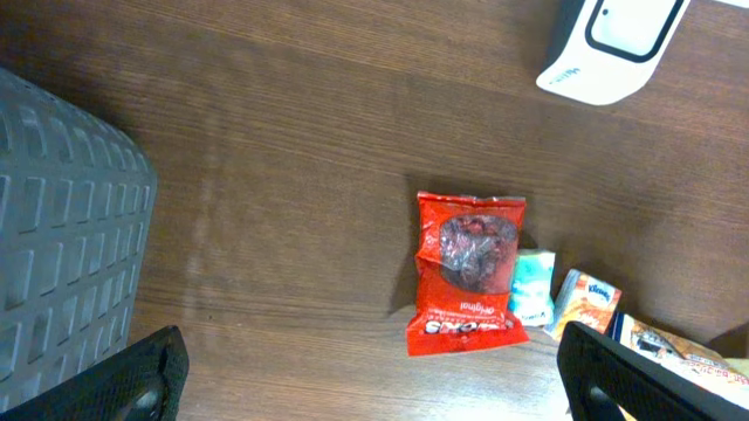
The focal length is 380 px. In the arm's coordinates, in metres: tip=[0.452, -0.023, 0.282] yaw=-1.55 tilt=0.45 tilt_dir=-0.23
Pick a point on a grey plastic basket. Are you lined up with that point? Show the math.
Grey plastic basket: at (57, 234)
Going straight down, the gripper lands at: (340, 239)
Error right in the picture ≈ -0.156 m
Error up in the picture ≈ 0.017 m
Picture right, in the arm's axes = (cos(yaw), sin(yaw)) = (cos(-1.55), sin(-1.55)) = (0.021, -1.000)
Picture up, in the arm's axes = (-sin(yaw), cos(yaw)) = (1.000, 0.021)
Move = error right × picture right + error up × picture up = -0.156 × (0.021, -1.000) + 0.017 × (1.000, 0.021) = (0.014, 0.156) m
New position = tip + move = (0.452, -0.023) + (0.014, 0.156) = (0.466, 0.133) m
Distance to move = √(0.014² + 0.156²) = 0.157 m
Lined up (within 0.02 m)? 0.157 ≥ 0.02, so no
